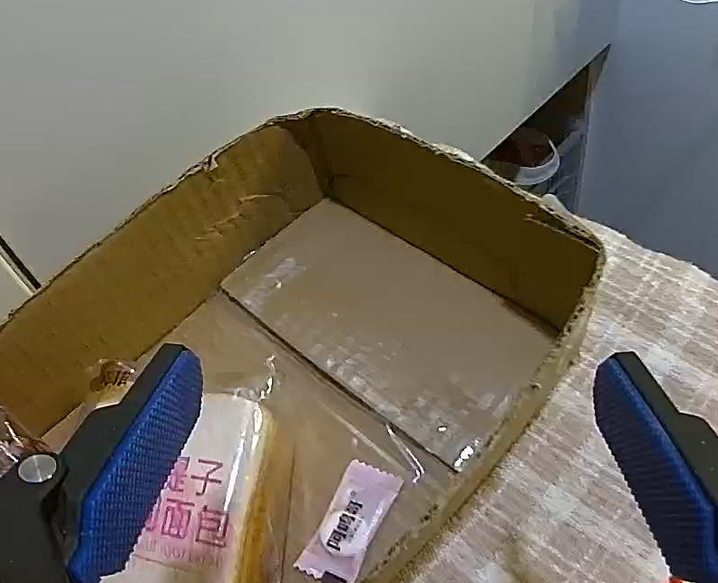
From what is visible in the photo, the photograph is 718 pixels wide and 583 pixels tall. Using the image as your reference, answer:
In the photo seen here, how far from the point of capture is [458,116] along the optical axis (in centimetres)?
43.6

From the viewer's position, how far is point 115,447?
83 mm

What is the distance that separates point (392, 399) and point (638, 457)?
141 mm

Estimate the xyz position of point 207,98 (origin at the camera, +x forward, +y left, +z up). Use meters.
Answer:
(0.267, 0.079, 0.097)

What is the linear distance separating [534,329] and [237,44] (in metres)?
0.20

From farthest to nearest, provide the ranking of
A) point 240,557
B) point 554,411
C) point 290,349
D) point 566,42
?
point 566,42 > point 290,349 > point 554,411 > point 240,557

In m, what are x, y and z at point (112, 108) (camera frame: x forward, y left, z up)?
(0.232, 0.116, 0.081)

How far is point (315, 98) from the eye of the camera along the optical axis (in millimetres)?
320

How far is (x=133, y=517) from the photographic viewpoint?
0.08 m

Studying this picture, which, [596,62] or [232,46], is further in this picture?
[596,62]

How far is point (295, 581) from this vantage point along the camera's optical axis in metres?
0.19

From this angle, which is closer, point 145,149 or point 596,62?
point 145,149

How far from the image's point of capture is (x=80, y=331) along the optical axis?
231 mm

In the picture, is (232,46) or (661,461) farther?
(232,46)

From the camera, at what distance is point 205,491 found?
167 mm

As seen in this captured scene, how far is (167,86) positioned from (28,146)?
0.07 m

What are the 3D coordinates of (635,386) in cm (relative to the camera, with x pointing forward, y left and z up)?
(9.5, -5.1, -1.9)

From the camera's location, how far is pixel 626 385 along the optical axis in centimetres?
9.7

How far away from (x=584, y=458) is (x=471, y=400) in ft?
0.17

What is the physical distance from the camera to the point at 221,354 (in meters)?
0.25

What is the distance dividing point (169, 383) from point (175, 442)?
0.47 inches

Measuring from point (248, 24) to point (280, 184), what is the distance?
85 millimetres

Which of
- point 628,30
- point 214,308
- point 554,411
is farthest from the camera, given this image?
point 628,30
